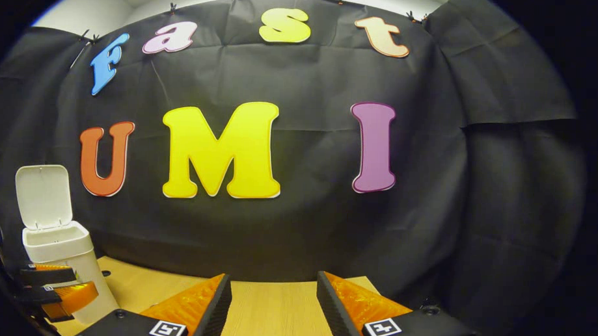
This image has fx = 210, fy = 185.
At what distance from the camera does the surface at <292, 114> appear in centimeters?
approximately 56.5 centimetres
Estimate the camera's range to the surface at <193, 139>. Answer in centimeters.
approximately 52.9 centimetres
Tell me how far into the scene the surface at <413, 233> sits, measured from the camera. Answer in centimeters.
approximately 61.0 centimetres
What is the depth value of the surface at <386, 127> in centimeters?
approximately 58.6 centimetres
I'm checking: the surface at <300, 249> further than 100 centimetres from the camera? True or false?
false
